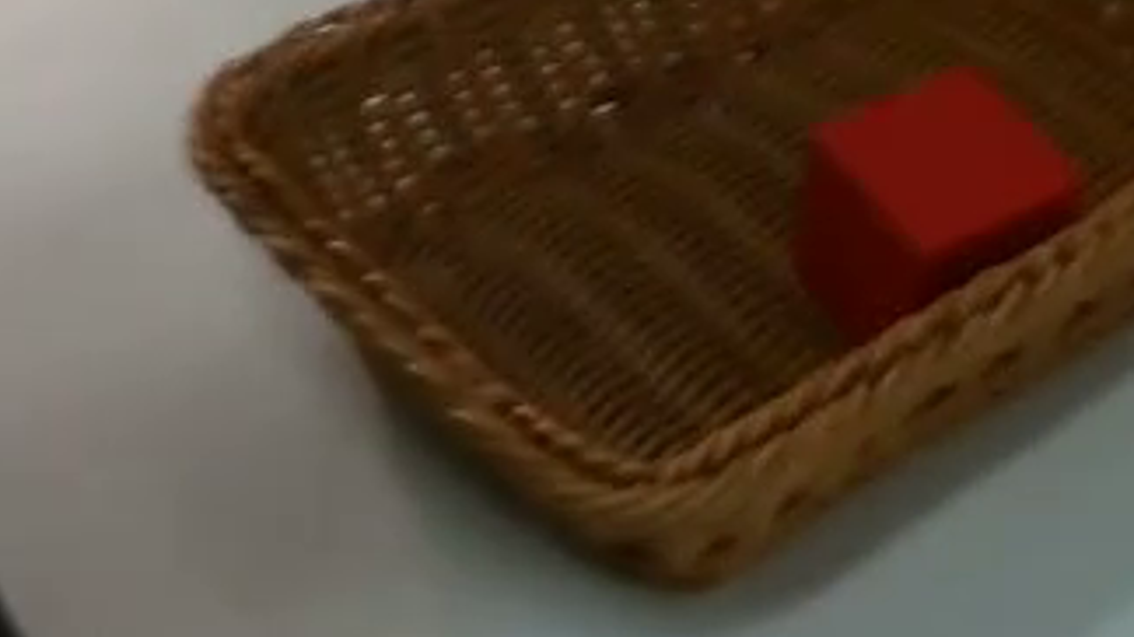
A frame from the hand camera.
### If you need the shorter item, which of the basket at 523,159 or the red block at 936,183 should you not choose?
the basket

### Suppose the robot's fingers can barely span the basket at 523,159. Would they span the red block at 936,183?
yes

